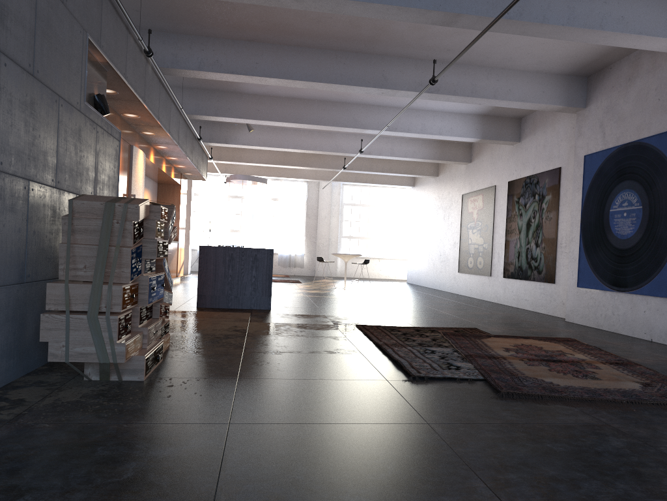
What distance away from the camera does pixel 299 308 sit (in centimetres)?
959

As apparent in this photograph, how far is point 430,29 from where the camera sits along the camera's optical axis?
7.68 m

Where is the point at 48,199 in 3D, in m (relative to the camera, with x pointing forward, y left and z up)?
(4.25, 2.28, 0.47)

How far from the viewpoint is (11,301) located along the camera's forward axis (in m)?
3.70

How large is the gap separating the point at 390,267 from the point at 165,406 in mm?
20429

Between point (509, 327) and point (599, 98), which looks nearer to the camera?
point (509, 327)

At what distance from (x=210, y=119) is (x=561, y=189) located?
6821 mm

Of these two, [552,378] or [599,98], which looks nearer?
[552,378]

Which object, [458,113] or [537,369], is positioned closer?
[537,369]

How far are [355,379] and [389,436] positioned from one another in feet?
4.37

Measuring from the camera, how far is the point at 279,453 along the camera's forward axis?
8.75 ft

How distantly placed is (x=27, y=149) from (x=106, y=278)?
994 mm

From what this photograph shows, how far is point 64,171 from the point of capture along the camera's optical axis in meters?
4.55

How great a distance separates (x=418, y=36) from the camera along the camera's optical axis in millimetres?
7918

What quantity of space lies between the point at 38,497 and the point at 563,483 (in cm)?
207

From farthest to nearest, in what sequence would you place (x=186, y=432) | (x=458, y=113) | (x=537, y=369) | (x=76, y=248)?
1. (x=458, y=113)
2. (x=537, y=369)
3. (x=76, y=248)
4. (x=186, y=432)

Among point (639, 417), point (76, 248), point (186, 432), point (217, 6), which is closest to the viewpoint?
point (186, 432)

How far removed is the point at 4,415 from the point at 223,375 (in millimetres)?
1492

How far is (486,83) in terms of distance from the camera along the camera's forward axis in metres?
9.03

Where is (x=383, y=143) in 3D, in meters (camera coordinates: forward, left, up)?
(14.68, -0.66, 3.03)

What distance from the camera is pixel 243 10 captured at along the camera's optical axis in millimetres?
7359

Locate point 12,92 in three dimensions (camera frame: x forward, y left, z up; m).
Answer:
(3.58, 2.14, 1.05)

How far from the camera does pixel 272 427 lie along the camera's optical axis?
3.05m
